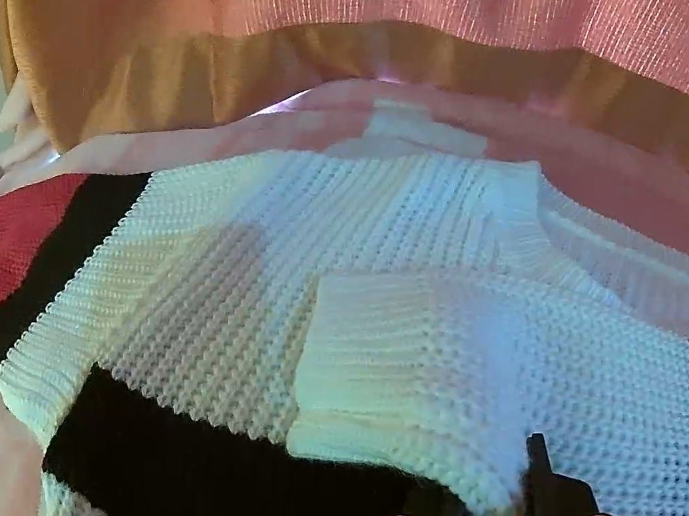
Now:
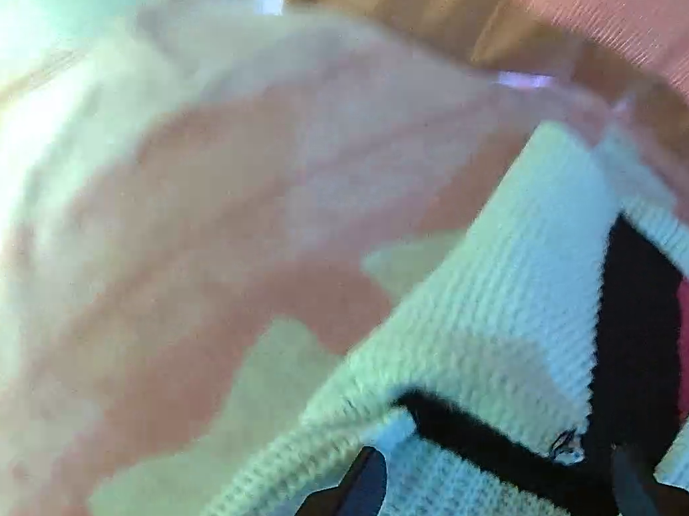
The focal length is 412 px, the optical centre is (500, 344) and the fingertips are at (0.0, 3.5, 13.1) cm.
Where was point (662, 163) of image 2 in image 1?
[452, 112]
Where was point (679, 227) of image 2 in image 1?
[472, 168]
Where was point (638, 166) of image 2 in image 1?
[431, 127]
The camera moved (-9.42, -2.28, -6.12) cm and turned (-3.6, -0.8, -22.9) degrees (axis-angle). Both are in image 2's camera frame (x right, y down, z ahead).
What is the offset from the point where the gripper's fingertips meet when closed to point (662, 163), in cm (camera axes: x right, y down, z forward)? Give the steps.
Match in image 1: (452, 112)
Lens distortion: too large to triangulate
Estimated depth: about 28.6 cm
Right of the camera: about 12.8 cm
Down from the camera: about -14.3 cm
Offset = (right, down, depth) - fingertips = (12.8, -14.3, 28.6) - (0.0, 3.5, 13.1) = (12.8, -17.8, 15.5) cm
Between the fingers? no
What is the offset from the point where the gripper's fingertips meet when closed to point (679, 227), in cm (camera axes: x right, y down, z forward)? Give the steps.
Match in image 1: (472, 168)
Lens distortion: too large to triangulate
Estimated depth: about 25.1 cm
Right of the camera: about 12.0 cm
Down from the camera: about -7.8 cm
Offset = (right, down, depth) - fingertips = (12.0, -7.8, 25.1) - (0.0, 3.5, 13.1) = (12.0, -11.3, 12.0) cm
Between the fingers? no
